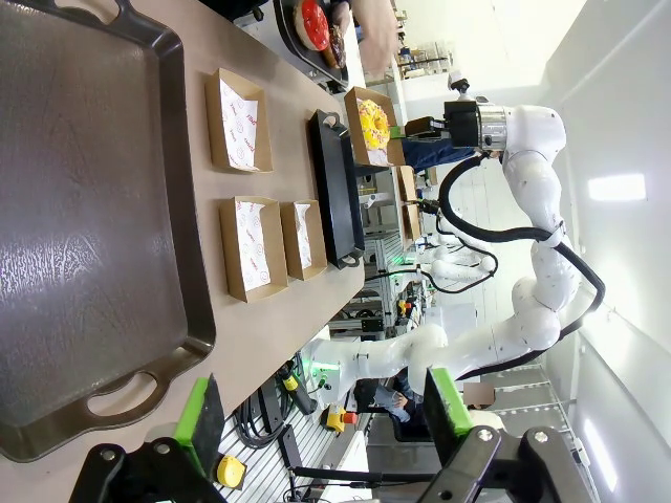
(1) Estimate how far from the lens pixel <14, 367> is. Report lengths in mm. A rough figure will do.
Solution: 199 mm, roughly.
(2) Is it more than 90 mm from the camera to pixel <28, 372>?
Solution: Yes.
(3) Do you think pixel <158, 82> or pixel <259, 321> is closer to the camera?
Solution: I'd say pixel <158, 82>.
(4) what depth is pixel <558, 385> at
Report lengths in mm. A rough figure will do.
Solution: It's roughly 3928 mm from the lens.
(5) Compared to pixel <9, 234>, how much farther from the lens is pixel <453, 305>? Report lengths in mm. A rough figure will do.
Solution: Just about 2634 mm.
